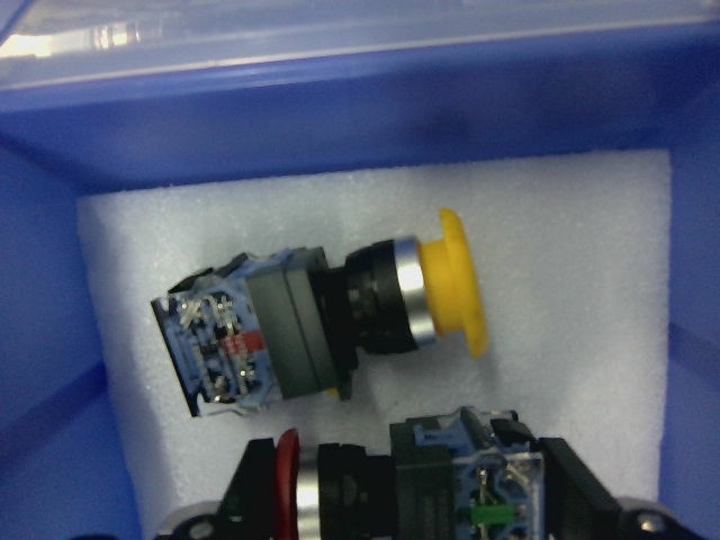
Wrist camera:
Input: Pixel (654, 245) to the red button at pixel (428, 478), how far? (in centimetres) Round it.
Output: ~9 centimeters
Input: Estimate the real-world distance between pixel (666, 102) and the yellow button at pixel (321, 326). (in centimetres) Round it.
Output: The distance is about 10 centimeters.
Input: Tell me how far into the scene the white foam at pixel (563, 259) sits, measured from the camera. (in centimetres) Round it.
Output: Around 15 centimeters.
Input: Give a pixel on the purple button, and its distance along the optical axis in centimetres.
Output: The camera can't see the purple button from here.
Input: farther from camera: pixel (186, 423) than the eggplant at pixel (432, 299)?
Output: I can't spot any eggplant.
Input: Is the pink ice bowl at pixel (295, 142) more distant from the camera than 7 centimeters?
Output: I can't answer that: there isn't a pink ice bowl in the photo.
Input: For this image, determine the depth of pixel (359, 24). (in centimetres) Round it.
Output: Depth: 11 centimeters.
